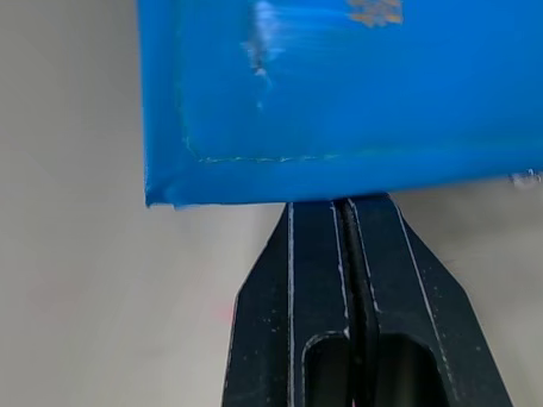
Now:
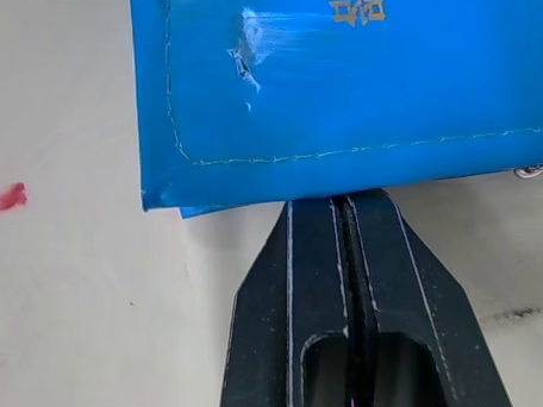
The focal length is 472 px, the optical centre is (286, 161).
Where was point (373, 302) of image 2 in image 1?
on the gripper
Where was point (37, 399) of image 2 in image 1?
out of view
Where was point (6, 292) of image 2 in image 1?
out of view
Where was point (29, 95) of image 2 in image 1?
out of view
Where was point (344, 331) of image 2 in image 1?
on the gripper
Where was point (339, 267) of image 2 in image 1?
on the gripper
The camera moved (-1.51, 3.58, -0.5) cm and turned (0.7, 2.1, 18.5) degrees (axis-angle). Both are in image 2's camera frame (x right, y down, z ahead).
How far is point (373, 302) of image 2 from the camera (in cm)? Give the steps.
Same point in image 1: it moves with the camera, so can't triangulate
Depth by eye ≈ 6.2 cm
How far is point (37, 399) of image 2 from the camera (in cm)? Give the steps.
Same point in image 1: out of view, so can't triangulate
Depth by eye ≈ 10.0 cm
